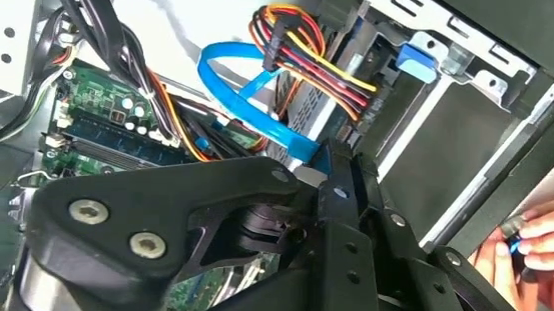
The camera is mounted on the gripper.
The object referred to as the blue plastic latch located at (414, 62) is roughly 18 mm long.
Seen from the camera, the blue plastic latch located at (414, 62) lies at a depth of 162 mm.
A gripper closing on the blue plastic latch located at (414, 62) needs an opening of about 10 mm.
